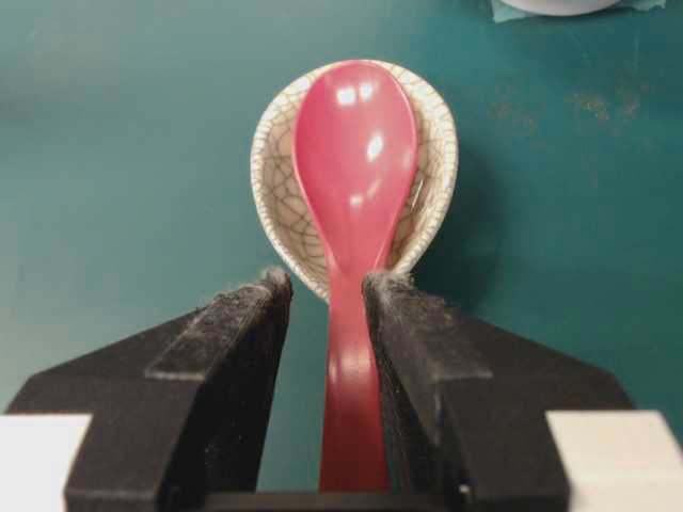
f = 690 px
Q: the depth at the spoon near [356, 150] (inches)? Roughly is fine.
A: 9 in or so.
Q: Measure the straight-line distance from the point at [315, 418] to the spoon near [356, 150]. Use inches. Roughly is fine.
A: Estimated: 3 in.
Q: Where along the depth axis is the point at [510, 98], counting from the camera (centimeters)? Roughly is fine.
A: Roughly 26 cm.
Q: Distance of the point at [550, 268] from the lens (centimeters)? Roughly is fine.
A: Close to 22 cm.
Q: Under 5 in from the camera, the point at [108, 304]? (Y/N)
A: N.
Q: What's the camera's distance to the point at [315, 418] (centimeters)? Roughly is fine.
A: I'd say 20 cm.
